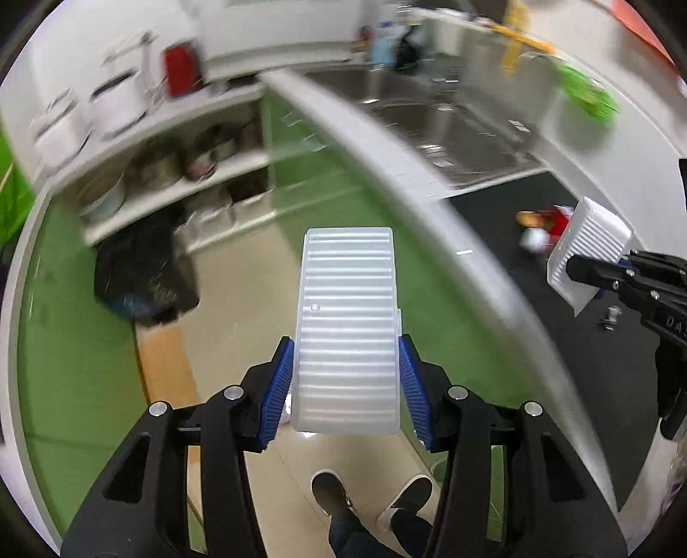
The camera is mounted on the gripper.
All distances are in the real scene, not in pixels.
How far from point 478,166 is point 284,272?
~99.6cm
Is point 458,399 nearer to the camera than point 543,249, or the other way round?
point 458,399
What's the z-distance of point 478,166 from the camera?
~43.8cm
